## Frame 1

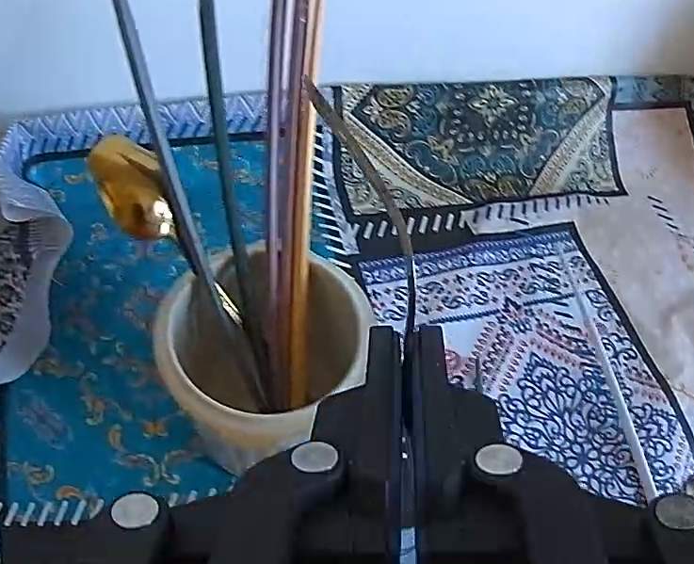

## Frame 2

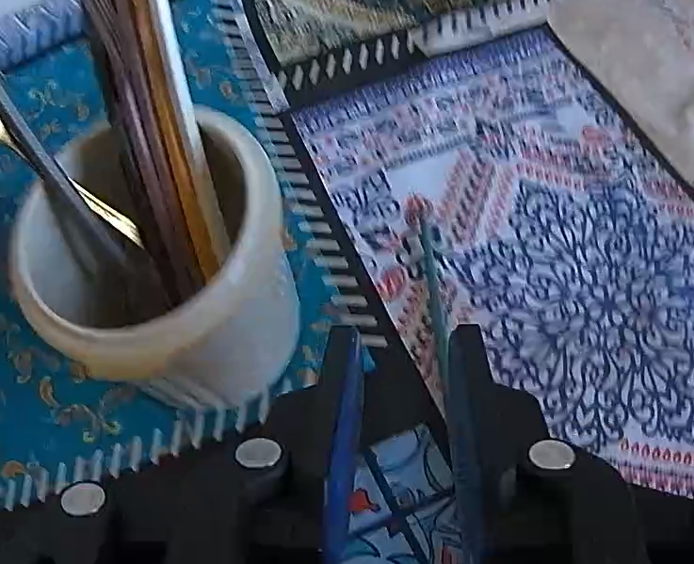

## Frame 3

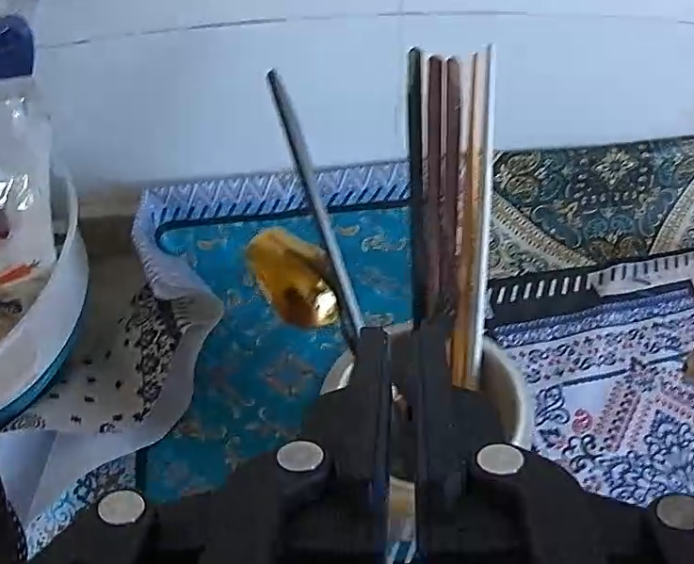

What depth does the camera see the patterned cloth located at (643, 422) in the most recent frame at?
About 330 mm from the camera.
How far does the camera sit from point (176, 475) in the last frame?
Looks like 318 mm.
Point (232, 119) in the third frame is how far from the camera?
363 mm, roughly.
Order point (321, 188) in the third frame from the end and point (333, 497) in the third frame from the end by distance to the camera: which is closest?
Point (333, 497) in the third frame from the end, by the look of it.
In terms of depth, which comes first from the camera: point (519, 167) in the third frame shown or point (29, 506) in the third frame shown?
Point (29, 506) in the third frame shown is in front.
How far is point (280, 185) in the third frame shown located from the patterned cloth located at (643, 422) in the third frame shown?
Roughly 292 mm.
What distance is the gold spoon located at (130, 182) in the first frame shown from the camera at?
223 mm from the camera.
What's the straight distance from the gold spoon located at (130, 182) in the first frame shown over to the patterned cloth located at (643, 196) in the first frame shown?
It comes to 417 mm.
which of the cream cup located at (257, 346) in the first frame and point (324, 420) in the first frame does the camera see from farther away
It would be the cream cup located at (257, 346) in the first frame.
